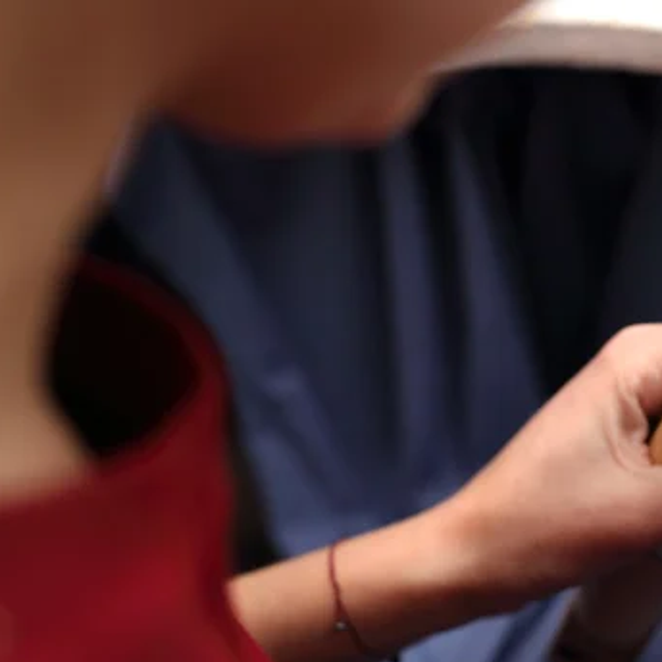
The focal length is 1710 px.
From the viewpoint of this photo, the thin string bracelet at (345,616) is 629 millimetres away.
